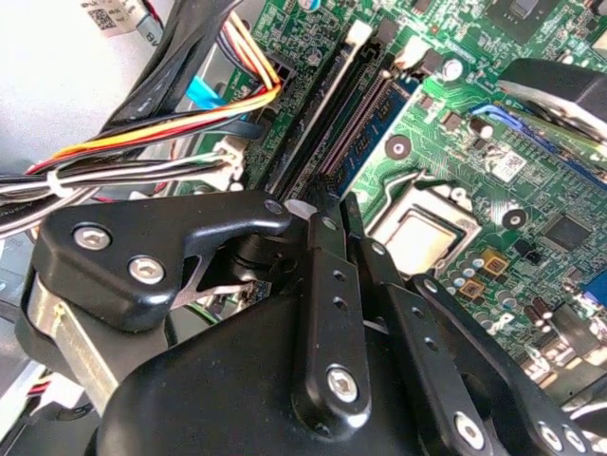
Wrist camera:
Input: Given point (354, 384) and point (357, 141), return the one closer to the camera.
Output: point (354, 384)
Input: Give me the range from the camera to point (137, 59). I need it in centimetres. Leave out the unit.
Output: 17.0
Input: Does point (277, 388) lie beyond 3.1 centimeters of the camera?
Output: Yep
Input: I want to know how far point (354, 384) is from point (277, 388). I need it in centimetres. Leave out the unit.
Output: 1.4
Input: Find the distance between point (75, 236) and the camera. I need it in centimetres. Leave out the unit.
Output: 7.2
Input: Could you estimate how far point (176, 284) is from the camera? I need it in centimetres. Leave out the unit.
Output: 7.6
